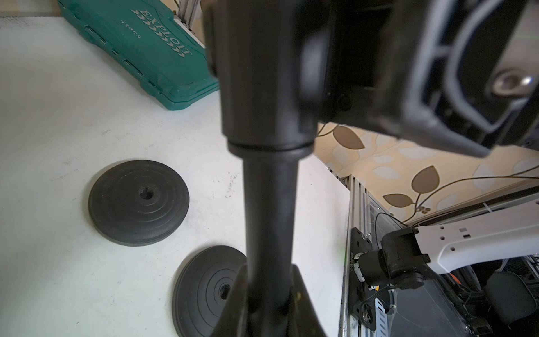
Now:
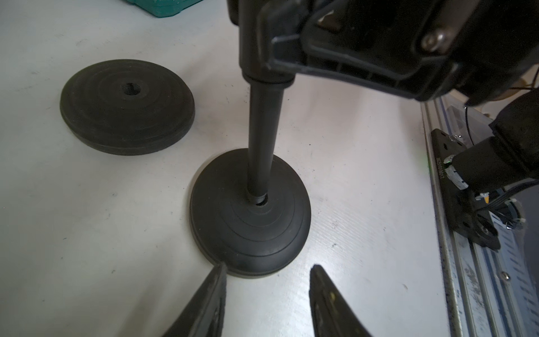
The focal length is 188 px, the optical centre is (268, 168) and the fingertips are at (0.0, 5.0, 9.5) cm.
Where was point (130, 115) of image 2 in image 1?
[143, 218]
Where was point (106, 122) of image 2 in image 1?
[125, 224]
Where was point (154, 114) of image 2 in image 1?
[160, 216]
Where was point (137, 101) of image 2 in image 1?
[150, 206]
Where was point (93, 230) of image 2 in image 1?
[100, 314]
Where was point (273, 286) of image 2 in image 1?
out of view
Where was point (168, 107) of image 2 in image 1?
[171, 210]
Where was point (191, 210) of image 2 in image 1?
[176, 300]
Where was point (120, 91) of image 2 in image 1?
[138, 196]
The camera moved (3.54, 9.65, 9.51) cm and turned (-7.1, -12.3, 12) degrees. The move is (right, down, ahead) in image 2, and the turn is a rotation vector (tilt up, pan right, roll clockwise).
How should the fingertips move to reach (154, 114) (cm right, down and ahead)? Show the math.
Same point in image 1: (160, 216)
Lens distortion: small, but non-square pixels can throw off triangulation
Depth by eye ≈ 17.8 cm
Right of the camera ≈ -10.9 cm
Down from the camera ≈ -4.8 cm
Offset = (right, down, depth) − fingertips = (-10.9, -4.8, 17.8) − (0.0, 5.0, 9.5) = (-10.9, -9.8, 8.3) cm
Between the fingers? no
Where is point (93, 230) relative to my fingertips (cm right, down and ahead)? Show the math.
Same point in image 1: (100, 314)
Lens distortion: small
With the camera's turn undone = (100, 314) rotated by (7.1, 12.3, -12) degrees = (195, 286)
Disparity in x = 195 − 93 = 102 px
Pixels from centre = 195 − 268 = -73 px
Depth = (focal length × move right − pixels from centre × move ahead) / disparity = (188 × 3.54 − (-73) × 9.51) / 102 = (665.52 − (-694.23)) / 102 = 1359.75 / 102 = 13.3 cm
Right of the camera ≈ -12.4 cm
Down from the camera ≈ 4.1 cm
Offset = (right, down, depth) − fingertips = (-12.4, 4.1, 13.3) − (0.0, 5.0, 9.5) = (-12.4, -0.9, 3.8) cm
Between the fingers? no
